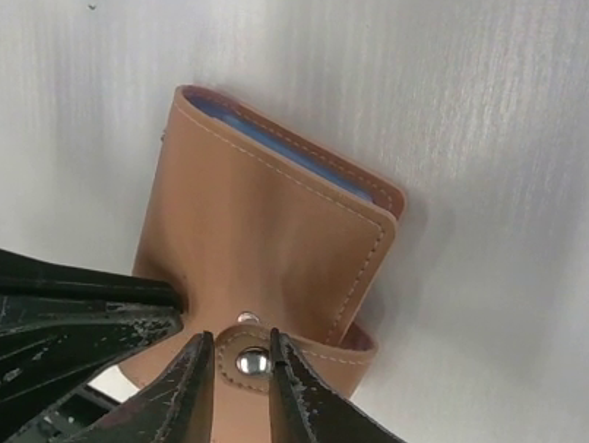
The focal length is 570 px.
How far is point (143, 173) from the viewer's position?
199mm

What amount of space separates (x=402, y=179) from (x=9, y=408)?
0.132 metres

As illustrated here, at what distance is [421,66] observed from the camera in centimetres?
14.3

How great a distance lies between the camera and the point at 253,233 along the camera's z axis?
15.7 cm

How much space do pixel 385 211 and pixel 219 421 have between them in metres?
0.091

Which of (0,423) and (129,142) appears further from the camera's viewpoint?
(129,142)

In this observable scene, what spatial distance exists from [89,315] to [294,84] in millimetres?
86

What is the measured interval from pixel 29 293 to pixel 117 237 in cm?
6.4

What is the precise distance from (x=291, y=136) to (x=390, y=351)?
0.067m

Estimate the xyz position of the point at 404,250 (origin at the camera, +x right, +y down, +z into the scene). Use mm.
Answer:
(29, 8, 155)

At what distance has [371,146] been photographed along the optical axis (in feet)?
0.503

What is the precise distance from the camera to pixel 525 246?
13.9 cm

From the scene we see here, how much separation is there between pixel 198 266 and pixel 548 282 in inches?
3.71

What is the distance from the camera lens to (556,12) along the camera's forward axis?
0.126 m

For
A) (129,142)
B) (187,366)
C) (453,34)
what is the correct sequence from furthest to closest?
(129,142) → (453,34) → (187,366)

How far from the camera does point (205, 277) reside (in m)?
0.169

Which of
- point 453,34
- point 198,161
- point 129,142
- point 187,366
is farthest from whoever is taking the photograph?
point 129,142

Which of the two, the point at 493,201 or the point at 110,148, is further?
the point at 110,148

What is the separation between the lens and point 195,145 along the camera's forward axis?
16.0 centimetres

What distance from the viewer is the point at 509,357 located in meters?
0.146

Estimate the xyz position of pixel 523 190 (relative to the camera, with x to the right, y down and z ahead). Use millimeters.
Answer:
(53, -7, 136)

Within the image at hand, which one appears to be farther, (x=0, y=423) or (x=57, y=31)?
(x=57, y=31)

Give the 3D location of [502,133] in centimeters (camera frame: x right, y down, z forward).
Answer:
(4.7, -2.0, 13.6)
